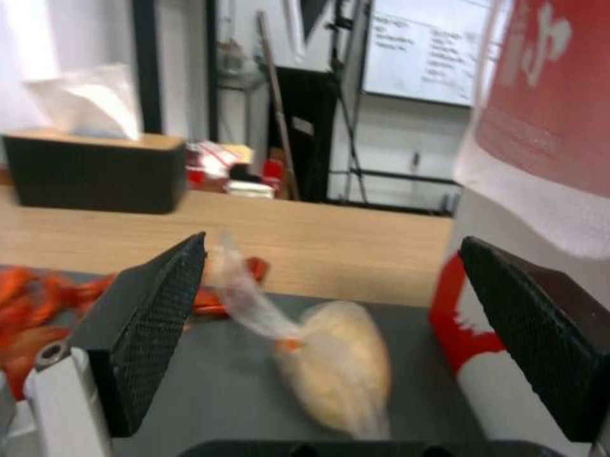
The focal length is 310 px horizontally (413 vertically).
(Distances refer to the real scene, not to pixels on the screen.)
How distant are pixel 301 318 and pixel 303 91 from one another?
2194mm

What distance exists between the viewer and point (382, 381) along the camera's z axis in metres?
0.214

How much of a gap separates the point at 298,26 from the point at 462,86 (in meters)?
1.648

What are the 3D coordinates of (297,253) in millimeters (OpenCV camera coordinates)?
(-7, 26, 419)

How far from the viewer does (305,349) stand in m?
0.220

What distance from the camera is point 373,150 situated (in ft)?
7.989

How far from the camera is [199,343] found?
27.5 cm

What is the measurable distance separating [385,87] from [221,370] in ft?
6.966

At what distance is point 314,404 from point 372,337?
54 mm

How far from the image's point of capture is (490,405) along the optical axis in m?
0.214

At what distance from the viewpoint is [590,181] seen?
137mm

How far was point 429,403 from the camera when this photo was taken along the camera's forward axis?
245 mm

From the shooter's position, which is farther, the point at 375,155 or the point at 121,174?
the point at 375,155

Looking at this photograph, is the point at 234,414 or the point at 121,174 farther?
the point at 121,174

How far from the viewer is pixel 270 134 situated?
2.510m

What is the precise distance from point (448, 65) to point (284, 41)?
45.65 inches

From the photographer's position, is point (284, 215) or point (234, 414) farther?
point (284, 215)

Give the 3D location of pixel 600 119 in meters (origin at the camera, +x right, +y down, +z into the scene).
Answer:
(0.132, -0.036, 0.135)

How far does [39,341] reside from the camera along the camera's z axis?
22.5cm

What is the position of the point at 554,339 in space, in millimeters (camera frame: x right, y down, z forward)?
(64, 21, 77)

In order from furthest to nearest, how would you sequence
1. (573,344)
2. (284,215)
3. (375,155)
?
(375,155), (284,215), (573,344)

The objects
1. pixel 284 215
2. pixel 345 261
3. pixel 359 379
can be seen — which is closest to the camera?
pixel 359 379
